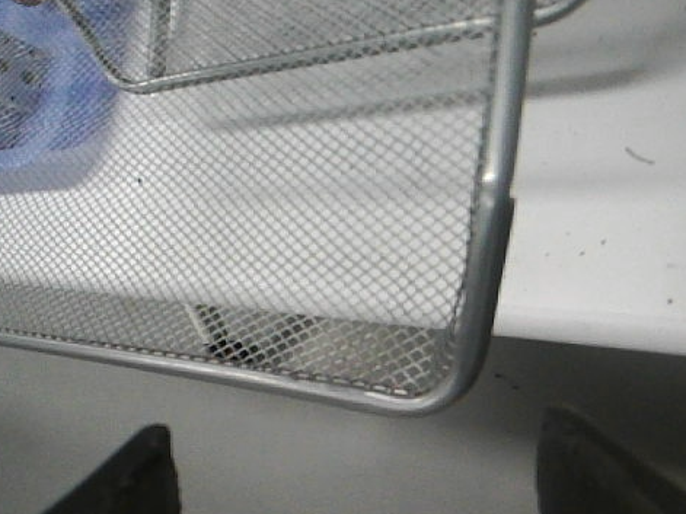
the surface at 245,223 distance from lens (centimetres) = 34.5
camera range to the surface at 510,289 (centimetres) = 25.4
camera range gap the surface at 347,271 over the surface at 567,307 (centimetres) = 5.6
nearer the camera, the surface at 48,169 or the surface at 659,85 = surface at 659,85
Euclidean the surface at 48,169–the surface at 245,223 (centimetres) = 16.5
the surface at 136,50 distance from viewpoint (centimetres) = 38.4
